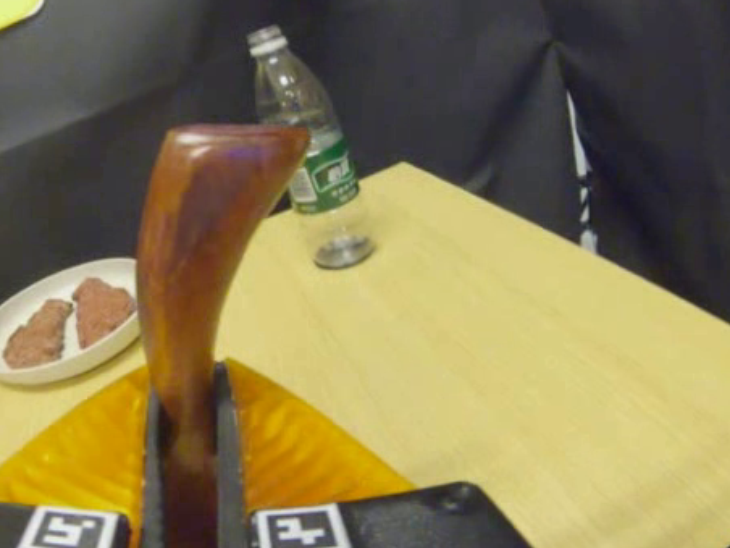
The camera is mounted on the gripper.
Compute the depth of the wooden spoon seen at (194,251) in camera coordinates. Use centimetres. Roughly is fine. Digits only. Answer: 9
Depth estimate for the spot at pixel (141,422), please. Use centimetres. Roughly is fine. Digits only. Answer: 10
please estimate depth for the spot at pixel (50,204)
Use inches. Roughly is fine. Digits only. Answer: 22
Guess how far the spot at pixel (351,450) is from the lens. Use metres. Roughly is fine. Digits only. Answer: 0.10
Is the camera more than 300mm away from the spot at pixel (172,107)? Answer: Yes
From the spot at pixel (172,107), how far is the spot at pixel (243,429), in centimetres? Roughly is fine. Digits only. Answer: 59
